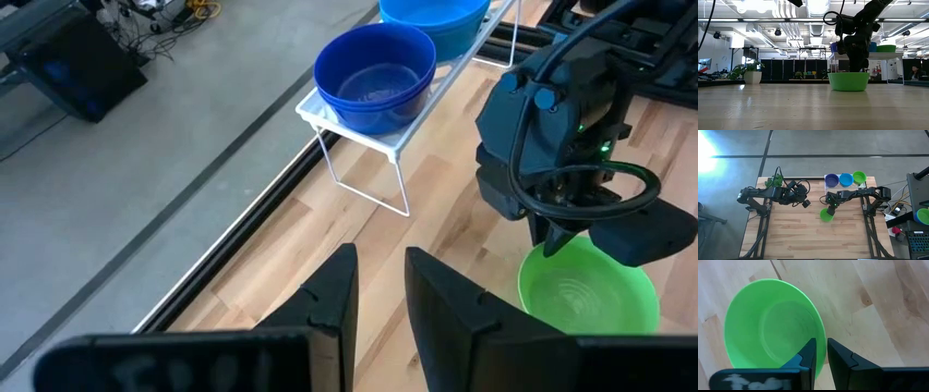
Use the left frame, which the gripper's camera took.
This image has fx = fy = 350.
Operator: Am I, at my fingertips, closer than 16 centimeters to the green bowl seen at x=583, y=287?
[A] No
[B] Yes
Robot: A
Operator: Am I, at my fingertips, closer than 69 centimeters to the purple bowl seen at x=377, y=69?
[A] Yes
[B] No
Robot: A
